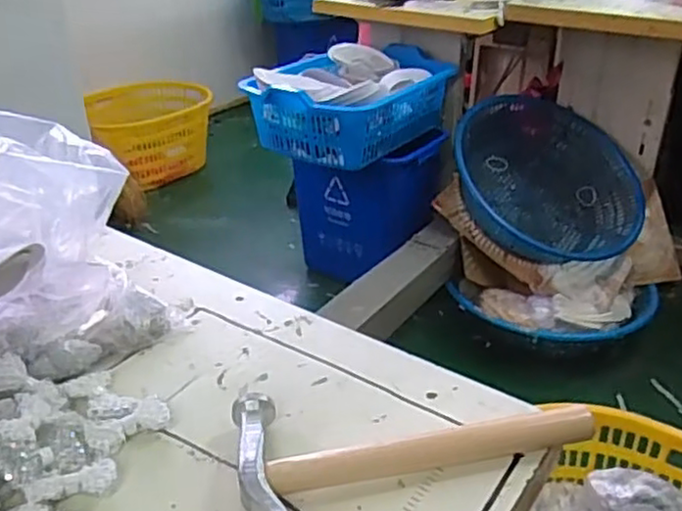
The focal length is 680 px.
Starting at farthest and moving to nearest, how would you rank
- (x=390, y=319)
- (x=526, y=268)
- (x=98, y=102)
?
1. (x=98, y=102)
2. (x=526, y=268)
3. (x=390, y=319)

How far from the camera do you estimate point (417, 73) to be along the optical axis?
5.666ft

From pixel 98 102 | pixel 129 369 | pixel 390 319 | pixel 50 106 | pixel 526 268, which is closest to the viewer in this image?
pixel 129 369

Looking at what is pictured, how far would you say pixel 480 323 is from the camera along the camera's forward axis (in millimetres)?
1753

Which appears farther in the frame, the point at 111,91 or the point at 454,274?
the point at 111,91

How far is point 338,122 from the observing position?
1.542 meters

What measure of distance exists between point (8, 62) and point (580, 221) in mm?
1711

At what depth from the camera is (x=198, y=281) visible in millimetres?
648

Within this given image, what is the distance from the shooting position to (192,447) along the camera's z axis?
468mm

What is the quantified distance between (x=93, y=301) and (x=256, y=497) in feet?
0.760

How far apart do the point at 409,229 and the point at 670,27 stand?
2.490ft

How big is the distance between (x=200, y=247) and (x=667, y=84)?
1428mm

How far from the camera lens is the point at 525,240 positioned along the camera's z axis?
5.349 ft

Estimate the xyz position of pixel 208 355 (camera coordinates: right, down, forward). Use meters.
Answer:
(-0.108, 0.082, 0.555)

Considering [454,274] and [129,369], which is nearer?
[129,369]

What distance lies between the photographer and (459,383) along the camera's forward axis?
52.2 centimetres

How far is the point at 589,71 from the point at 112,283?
1.580 meters

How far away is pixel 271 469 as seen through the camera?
16.66 inches

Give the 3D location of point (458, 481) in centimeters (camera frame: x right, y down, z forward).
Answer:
(7.6, 14.6, 44.1)

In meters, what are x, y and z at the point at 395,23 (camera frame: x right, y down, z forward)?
(0.145, -0.620, 1.821)

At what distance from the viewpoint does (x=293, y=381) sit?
0.525 meters

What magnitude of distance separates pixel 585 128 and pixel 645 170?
7.57 inches
